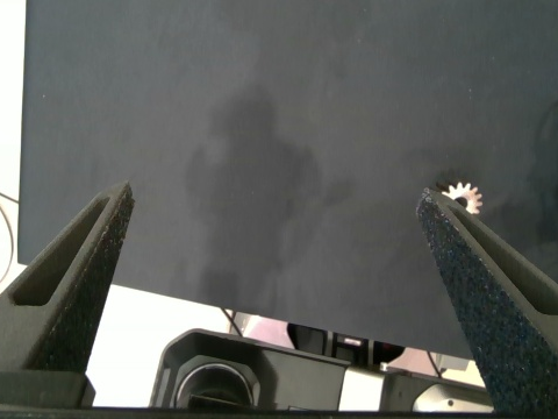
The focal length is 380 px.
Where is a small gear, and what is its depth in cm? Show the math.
Pixel: (472, 197)
Edge pixels: (452, 185), (480, 205)
Apparent span = √((480 − 452)² + (205 − 185)²) = 34 px
Real span ≈ 3.3 cm
Distance from the camera = focal length × real span / apparent span = 380 × 3.3 / 34 = 36.9 cm
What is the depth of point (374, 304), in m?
0.41
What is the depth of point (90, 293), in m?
0.09
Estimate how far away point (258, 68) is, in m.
0.35
